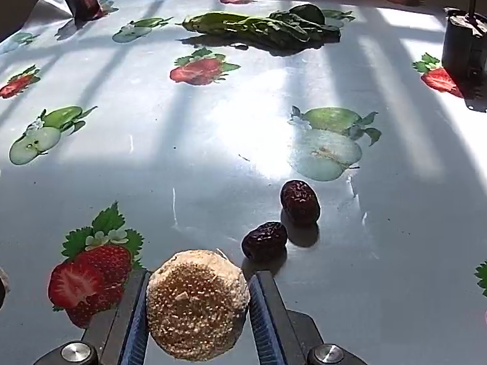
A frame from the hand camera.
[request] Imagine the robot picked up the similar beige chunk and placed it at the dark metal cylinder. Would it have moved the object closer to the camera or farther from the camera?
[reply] farther
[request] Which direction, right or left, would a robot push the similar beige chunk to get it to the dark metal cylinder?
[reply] right
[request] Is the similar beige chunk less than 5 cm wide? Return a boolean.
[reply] true
